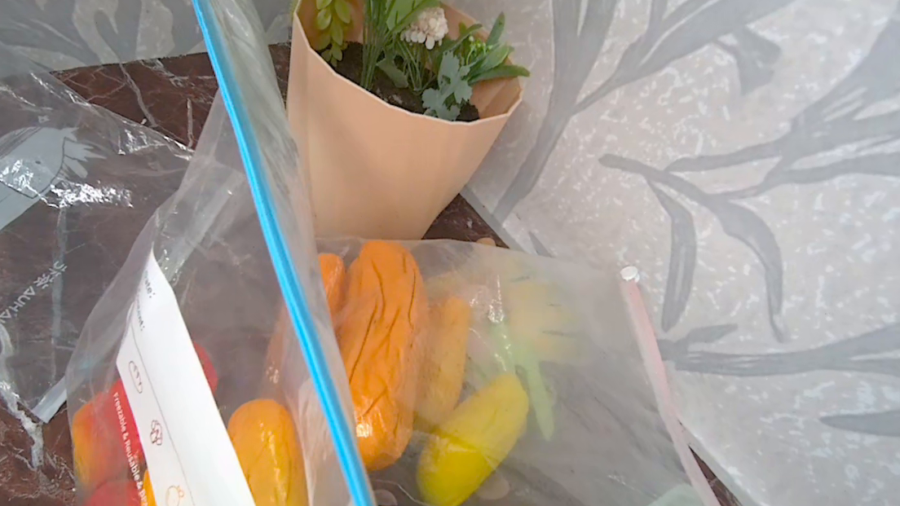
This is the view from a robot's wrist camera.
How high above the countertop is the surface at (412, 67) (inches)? Measured up from the countertop, the surface at (412, 67) is at 6.0 inches.
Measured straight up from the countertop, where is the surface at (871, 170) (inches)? The surface at (871, 170) is 9.9 inches above the countertop.
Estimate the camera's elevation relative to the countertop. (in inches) The lens's height over the countertop is 15.7 inches.
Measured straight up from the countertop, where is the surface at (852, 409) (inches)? Measured up from the countertop, the surface at (852, 409) is at 4.4 inches.
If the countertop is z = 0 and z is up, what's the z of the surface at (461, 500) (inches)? Relative to the countertop, the height of the surface at (461, 500) is 1.7 inches.
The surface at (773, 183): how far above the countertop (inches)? The surface at (773, 183) is 8.0 inches above the countertop.
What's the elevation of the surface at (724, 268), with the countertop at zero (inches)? Relative to the countertop, the height of the surface at (724, 268) is 4.9 inches.
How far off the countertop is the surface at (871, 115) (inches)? Measured up from the countertop, the surface at (871, 115) is at 10.9 inches.
